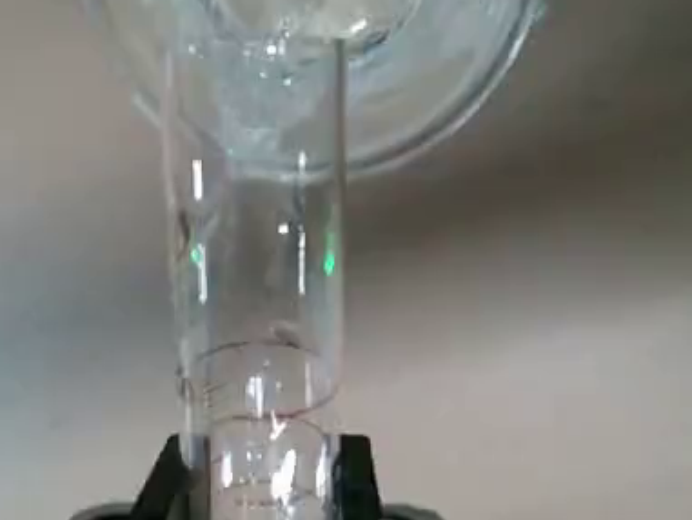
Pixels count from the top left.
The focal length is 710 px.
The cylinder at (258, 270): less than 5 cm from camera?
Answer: nope
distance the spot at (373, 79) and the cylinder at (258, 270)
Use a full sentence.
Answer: The vector from the spot at (373, 79) to the cylinder at (258, 270) has a length of 27.4 cm.
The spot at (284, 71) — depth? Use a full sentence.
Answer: The spot at (284, 71) has a depth from the camera of 12.5 cm.
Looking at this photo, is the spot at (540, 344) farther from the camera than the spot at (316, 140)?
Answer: yep
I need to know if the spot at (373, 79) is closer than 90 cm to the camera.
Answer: yep
